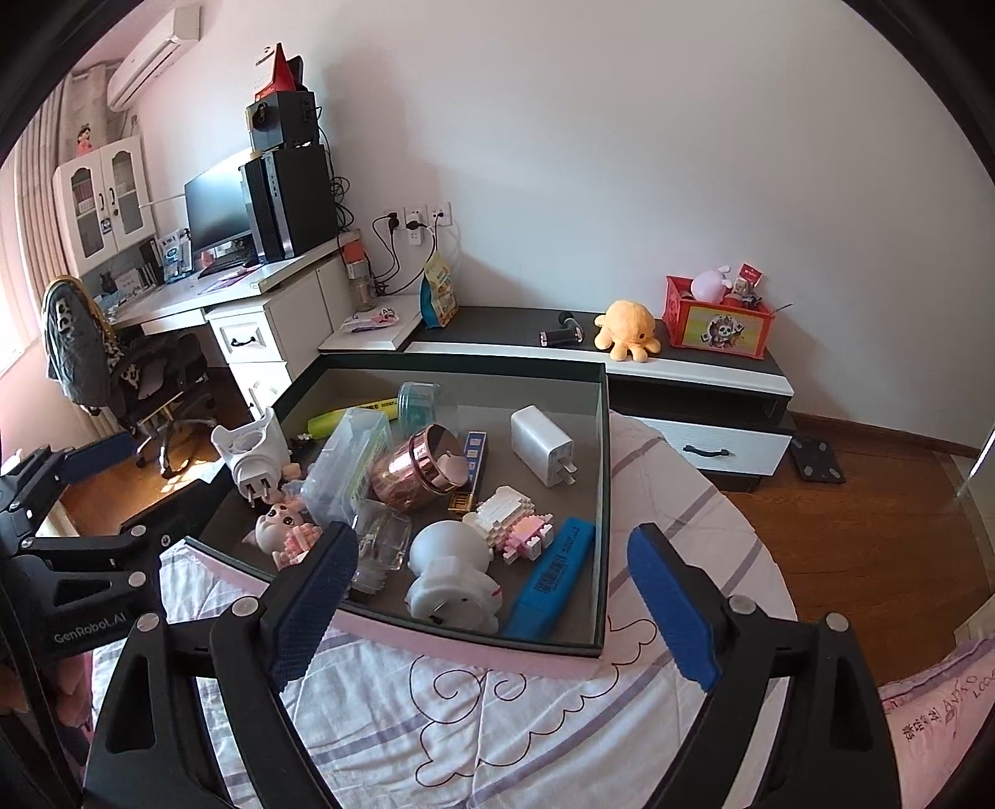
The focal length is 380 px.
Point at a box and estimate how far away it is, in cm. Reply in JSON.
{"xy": [713, 327], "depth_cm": 96.6}
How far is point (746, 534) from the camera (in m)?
0.228
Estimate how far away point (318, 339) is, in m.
1.138
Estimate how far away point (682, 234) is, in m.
1.001
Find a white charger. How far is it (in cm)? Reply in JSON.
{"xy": [540, 442], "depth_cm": 26.5}
